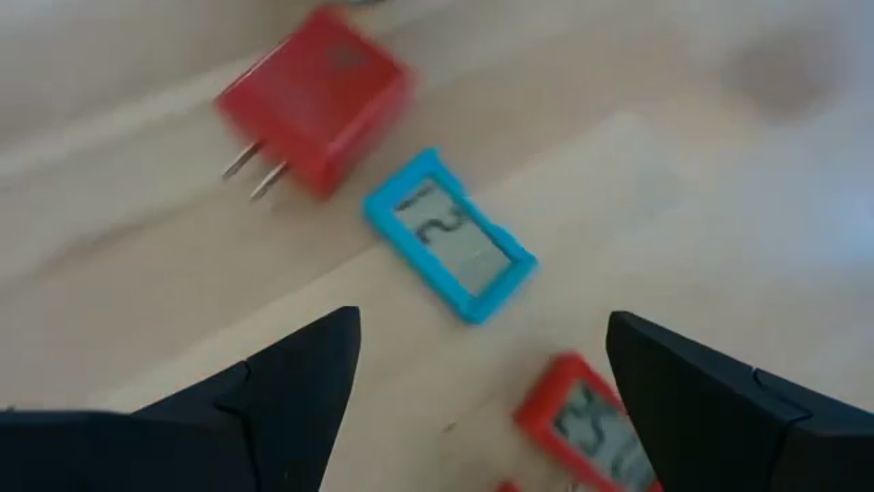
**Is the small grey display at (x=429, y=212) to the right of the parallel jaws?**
no

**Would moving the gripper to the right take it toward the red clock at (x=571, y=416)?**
yes

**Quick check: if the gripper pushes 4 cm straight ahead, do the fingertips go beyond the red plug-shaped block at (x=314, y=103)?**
no

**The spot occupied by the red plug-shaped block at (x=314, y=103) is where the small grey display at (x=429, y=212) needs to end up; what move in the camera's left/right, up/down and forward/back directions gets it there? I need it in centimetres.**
3.9 to the left, 3.7 up and 1.6 back

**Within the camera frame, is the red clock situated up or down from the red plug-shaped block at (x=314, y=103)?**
down

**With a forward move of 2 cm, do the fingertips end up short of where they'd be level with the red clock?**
yes

